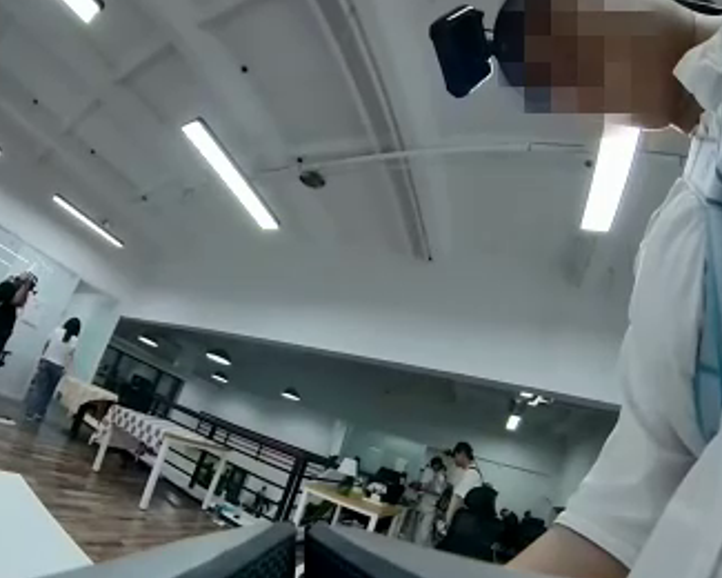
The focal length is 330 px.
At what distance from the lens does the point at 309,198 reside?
3.645 m

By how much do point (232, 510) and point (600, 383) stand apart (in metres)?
3.741

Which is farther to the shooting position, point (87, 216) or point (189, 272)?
point (189, 272)

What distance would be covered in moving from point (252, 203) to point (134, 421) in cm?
224.4

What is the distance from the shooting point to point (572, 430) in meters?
4.347

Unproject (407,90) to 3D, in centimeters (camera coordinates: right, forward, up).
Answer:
(35.2, 232.5, 140.3)

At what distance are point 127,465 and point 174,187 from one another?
359.2 cm

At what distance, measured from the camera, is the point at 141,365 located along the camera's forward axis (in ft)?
15.230

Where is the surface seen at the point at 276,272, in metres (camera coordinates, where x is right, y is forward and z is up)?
(-1.091, 4.351, 0.240)

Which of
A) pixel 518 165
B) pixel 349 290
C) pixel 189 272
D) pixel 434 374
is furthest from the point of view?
pixel 189 272

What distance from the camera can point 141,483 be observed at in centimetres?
261.5

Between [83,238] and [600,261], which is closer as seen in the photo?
[600,261]

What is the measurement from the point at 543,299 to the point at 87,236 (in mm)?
6373

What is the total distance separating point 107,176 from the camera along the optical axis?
13.187 feet

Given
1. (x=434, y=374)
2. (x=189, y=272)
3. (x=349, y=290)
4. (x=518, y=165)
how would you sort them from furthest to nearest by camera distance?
(x=189, y=272) > (x=349, y=290) > (x=434, y=374) > (x=518, y=165)

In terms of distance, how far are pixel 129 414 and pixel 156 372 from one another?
2.248m

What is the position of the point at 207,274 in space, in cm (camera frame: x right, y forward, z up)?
(-226.6, 475.0, 28.3)

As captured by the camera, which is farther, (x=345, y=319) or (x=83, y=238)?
(x=83, y=238)

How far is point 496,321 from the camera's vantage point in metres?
3.235

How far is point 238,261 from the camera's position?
466.3cm

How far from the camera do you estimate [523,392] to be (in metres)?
2.914

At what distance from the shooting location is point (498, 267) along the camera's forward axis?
137.37 inches

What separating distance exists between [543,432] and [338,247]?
12.791 ft
